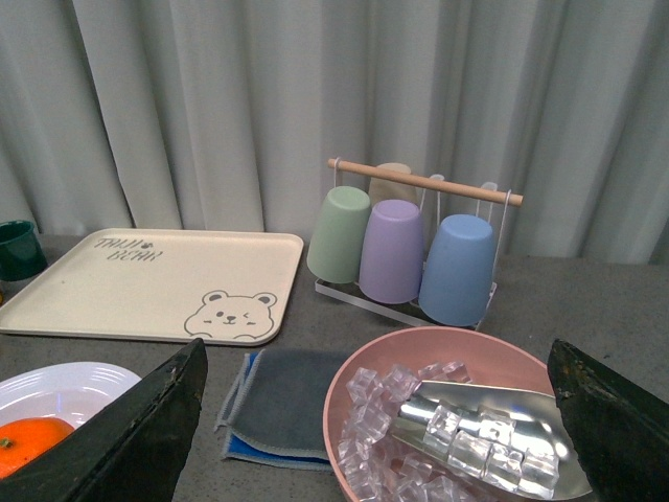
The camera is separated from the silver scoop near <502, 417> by 30.8 cm.
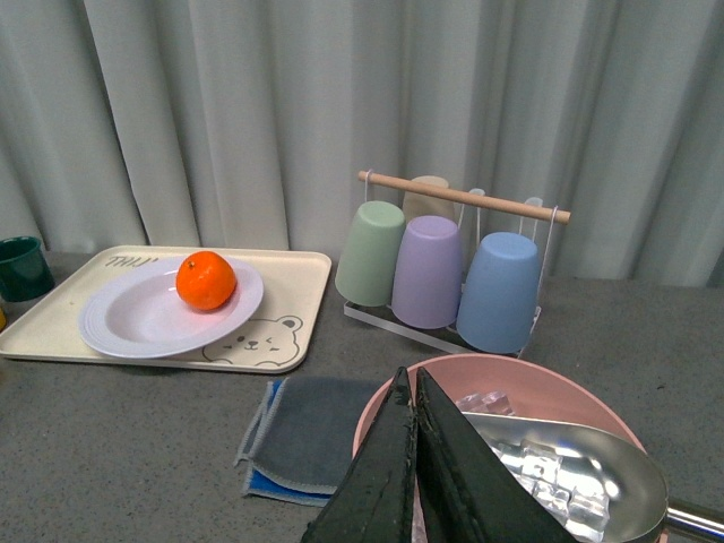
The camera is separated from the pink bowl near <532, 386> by 37.4 cm.
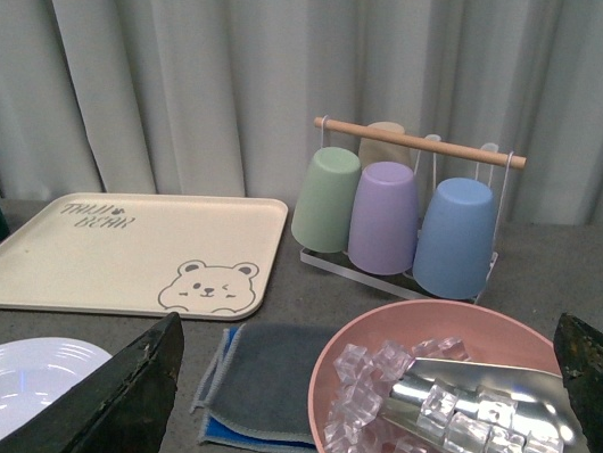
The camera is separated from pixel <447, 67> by 61.8 cm.
